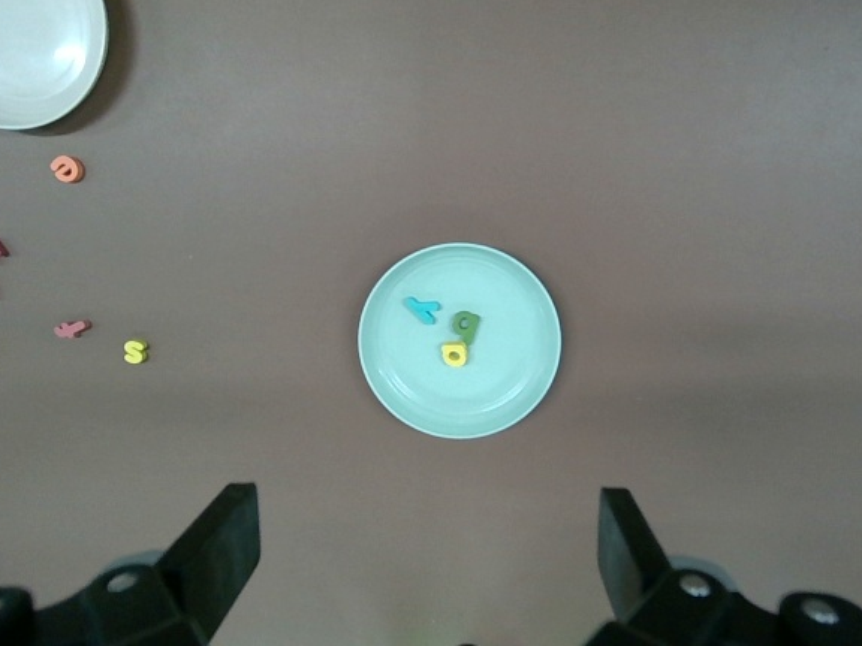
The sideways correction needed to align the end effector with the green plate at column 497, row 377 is 4 centimetres right.
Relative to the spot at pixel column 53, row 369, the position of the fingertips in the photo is lower.
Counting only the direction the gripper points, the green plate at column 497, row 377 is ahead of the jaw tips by 42 centimetres.
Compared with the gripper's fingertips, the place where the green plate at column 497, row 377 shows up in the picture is higher.
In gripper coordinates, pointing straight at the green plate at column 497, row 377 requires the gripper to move down.
